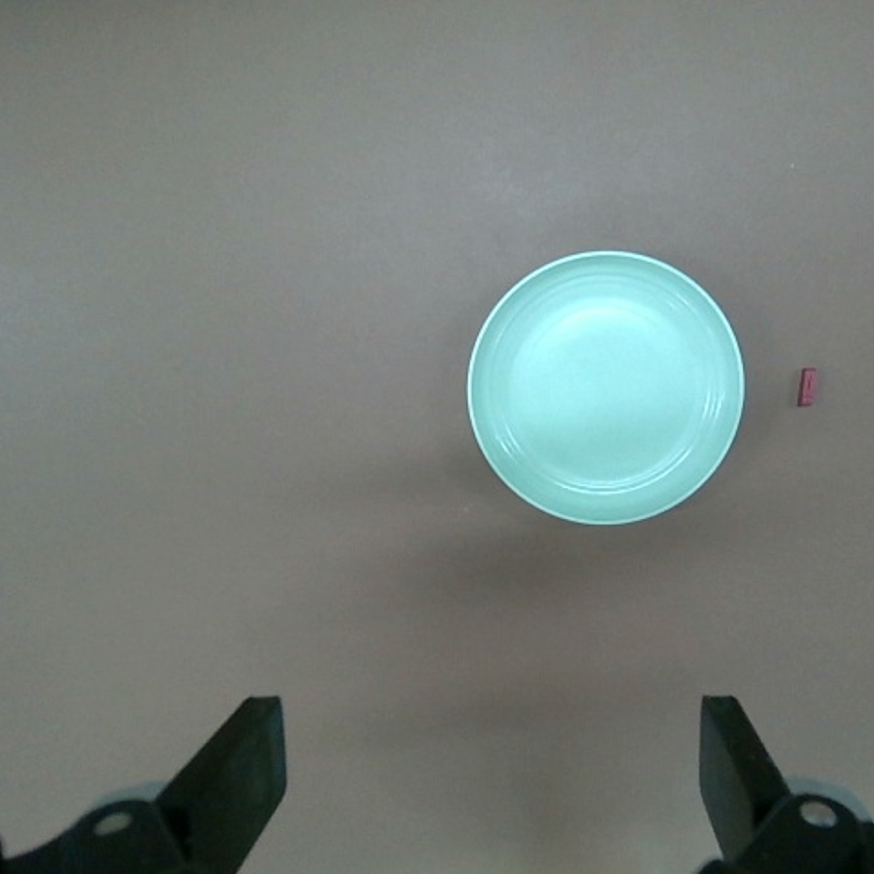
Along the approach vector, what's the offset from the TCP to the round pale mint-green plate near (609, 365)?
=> roughly 0.366 meters
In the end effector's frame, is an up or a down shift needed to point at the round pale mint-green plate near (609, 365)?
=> up
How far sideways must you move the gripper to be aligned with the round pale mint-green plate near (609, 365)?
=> right by 0.061 meters
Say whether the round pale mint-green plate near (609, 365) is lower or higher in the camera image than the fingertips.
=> higher
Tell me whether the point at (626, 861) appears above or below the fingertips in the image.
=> below
